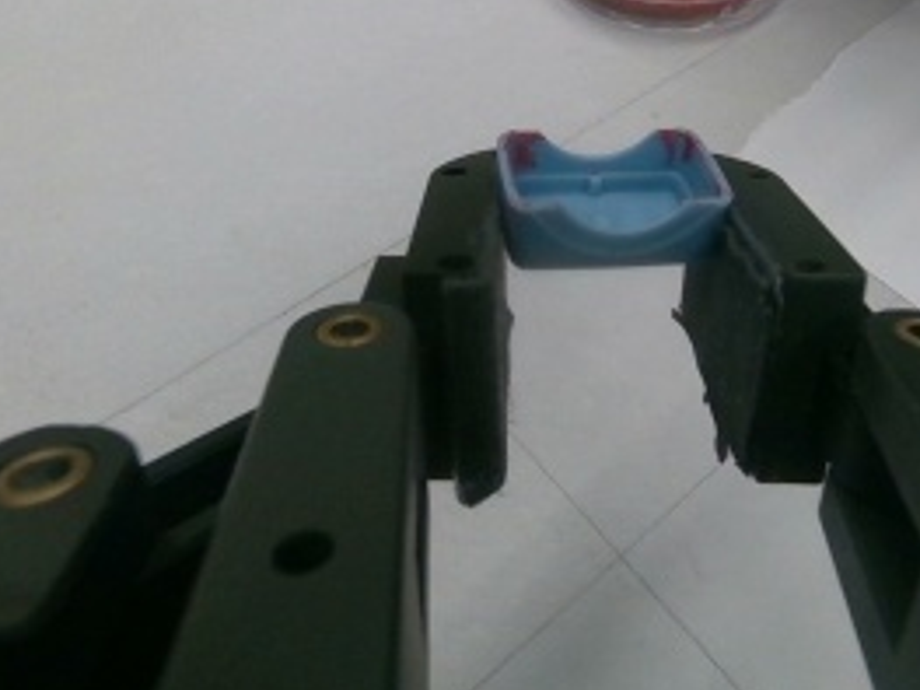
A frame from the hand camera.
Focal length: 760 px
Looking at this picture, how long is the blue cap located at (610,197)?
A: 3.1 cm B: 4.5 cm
A

